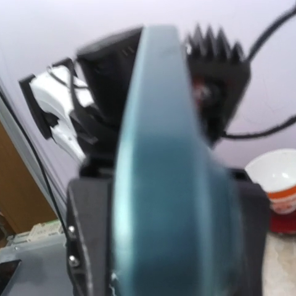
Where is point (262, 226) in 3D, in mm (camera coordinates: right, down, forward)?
(55, 38, 143)

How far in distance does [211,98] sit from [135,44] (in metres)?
0.094

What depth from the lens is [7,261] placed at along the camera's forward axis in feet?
2.313

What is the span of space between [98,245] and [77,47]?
511 mm

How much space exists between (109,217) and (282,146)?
1.843ft

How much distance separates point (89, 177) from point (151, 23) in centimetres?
45.0

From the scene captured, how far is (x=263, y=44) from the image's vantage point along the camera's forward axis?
0.532 meters

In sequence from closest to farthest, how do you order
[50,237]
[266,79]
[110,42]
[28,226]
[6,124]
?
[110,42]
[266,79]
[6,124]
[50,237]
[28,226]

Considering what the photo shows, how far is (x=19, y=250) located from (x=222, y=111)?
2.466 feet

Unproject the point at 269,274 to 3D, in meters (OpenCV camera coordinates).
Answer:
(0.173, 0.181, 0.414)

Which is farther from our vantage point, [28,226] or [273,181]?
[28,226]

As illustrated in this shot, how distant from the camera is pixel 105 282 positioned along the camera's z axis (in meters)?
0.116

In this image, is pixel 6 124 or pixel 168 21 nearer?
pixel 168 21

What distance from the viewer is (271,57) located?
0.540 metres

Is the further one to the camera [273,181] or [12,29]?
[12,29]

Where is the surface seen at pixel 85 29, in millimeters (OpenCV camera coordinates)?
(-116, -217, 554)

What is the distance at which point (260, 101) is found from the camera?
0.580 metres

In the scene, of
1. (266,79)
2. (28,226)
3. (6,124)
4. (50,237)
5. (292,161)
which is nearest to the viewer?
(292,161)

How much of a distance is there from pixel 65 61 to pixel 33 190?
1091mm

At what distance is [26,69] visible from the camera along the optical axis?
0.600m

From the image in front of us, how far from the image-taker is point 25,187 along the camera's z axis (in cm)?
142.8

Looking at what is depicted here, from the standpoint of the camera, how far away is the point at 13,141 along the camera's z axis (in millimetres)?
632

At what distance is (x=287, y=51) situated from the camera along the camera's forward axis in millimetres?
531
